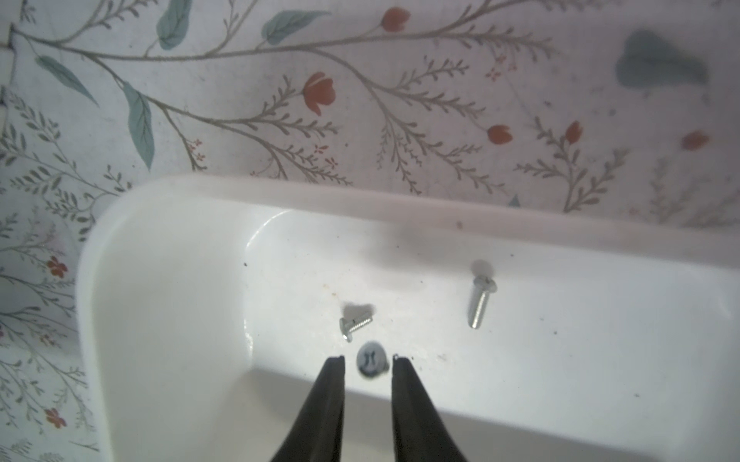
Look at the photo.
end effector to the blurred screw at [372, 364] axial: 3.1 cm
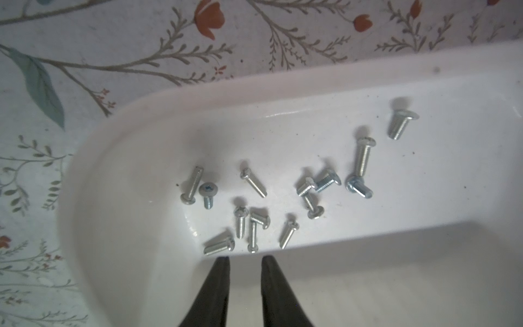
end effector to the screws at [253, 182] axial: 3.8 cm
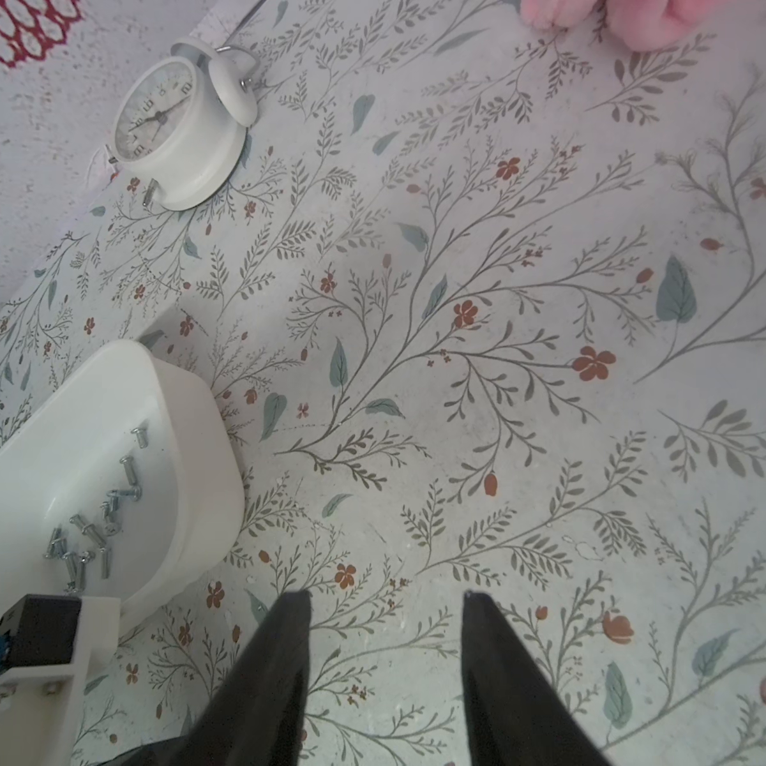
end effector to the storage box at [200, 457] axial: 15.2 cm
